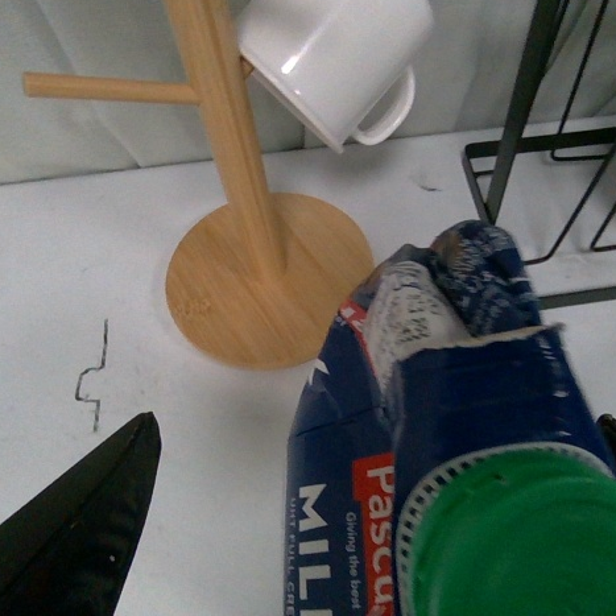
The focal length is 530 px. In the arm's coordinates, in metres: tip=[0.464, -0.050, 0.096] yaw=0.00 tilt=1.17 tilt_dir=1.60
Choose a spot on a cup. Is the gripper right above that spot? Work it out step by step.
Cup: at (326, 45)
Going straight down, the gripper lands at: (362, 418)
Offset right in the picture ≈ -0.006 m
Offset up in the picture ≈ 0.156 m
Picture right, in the arm's axes = (cos(yaw), sin(yaw)) = (cos(0.00), sin(0.00)) = (1.000, 0.000)
Picture up, in the arm's axes = (-sin(yaw), cos(yaw)) = (0.000, 1.000)
Move = offset right * picture right + offset up * picture up = -0.006 * (1.000, 0.000) + 0.156 * (0.000, 1.000) = (-0.006, 0.156) m
New position = tip + move = (0.464, -0.050) + (-0.006, 0.156) = (0.458, 0.106) m
Distance to move = sqrt((-0.006)^2 + 0.156^2) = 0.156 m
Lined up (within 0.02 m)? 0.156 >= 0.02, so no
